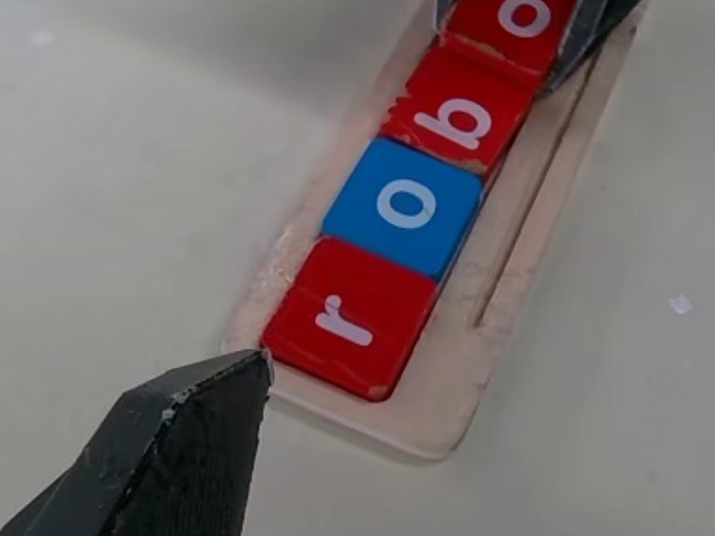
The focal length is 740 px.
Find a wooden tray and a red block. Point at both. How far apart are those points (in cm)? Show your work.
Wooden tray: pixel (422, 423), depth ≈ 16.3 cm
Red block: pixel (348, 325), depth ≈ 16.2 cm
Gap across the image ≈ 2.7 cm
Depth gap = 16.3 - 16.2 = 0.1 cm
Distance = √(gap across the image² + depth gap²) = √(2.7² + 0.1²) = 2.7 cm
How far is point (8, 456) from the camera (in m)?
0.156
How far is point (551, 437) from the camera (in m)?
0.166
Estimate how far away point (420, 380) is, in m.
0.166
